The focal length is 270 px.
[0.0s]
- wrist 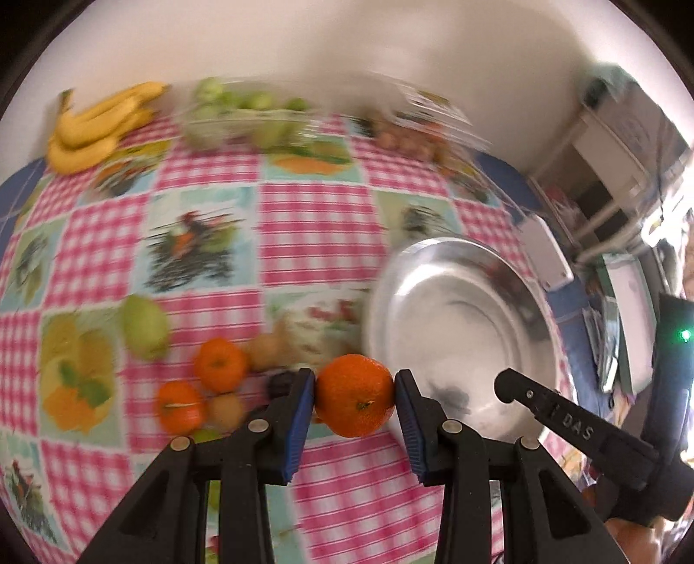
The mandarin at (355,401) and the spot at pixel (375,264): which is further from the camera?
spot at pixel (375,264)
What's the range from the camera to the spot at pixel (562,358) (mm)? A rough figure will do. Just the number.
286
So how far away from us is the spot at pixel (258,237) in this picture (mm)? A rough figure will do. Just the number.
226
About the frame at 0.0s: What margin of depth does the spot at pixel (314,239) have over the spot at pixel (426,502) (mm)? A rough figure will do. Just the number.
72
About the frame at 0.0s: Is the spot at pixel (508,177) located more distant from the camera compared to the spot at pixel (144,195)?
Yes
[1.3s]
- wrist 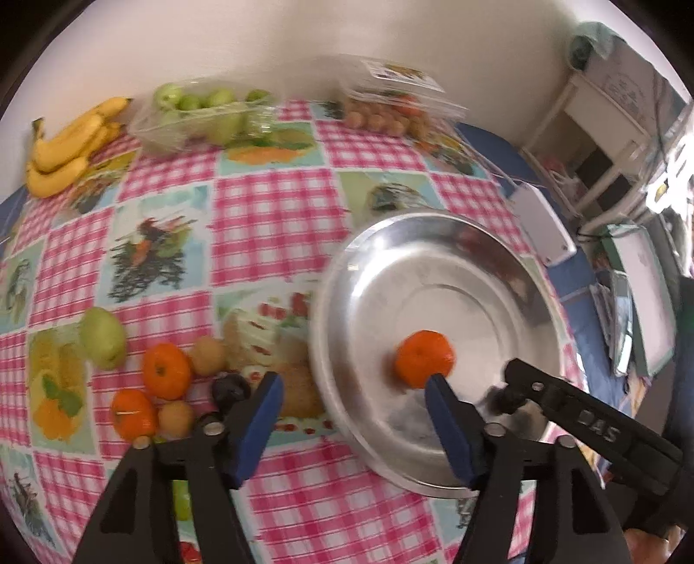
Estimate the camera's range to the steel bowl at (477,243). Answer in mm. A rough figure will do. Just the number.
239
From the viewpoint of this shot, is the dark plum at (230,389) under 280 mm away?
Yes
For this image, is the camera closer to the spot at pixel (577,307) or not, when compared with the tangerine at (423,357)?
No
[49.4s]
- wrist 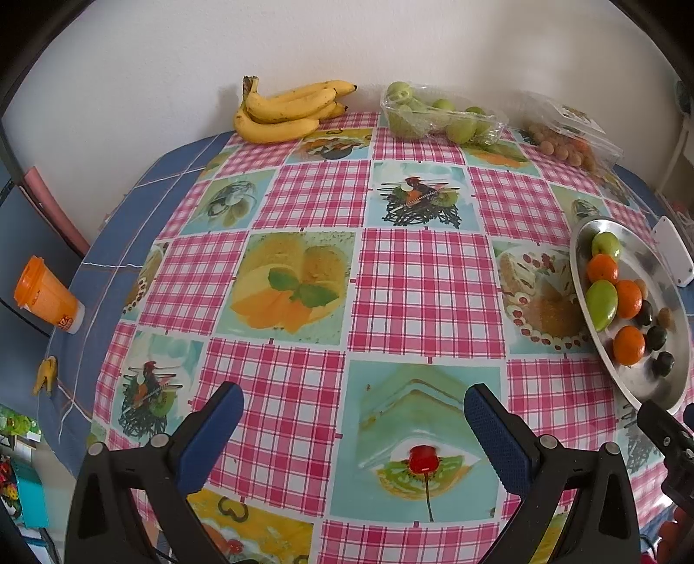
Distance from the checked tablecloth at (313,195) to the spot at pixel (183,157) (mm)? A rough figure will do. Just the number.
414
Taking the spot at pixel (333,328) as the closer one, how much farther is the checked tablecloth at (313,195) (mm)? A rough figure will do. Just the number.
83
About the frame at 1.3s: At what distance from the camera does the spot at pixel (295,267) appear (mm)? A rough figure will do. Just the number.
210
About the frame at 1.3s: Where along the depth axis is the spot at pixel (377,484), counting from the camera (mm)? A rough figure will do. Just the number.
157
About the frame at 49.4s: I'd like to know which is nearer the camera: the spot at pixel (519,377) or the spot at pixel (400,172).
spot at pixel (519,377)
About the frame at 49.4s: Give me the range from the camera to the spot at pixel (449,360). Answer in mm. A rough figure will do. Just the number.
185
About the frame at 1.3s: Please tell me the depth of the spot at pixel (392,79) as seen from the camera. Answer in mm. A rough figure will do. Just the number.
248
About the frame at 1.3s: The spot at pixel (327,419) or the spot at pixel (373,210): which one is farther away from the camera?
spot at pixel (373,210)
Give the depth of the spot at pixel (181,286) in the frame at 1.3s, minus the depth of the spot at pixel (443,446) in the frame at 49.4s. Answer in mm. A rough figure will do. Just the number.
26
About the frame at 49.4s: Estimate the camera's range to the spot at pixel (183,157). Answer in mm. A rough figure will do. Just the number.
442
